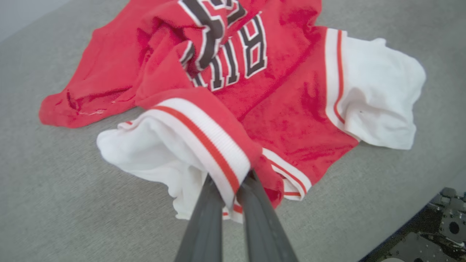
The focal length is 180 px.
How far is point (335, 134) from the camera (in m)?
0.177
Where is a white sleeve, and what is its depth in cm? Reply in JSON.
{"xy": [384, 74], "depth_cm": 15.6}
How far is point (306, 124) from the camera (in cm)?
17.8
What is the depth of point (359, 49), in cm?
16.2
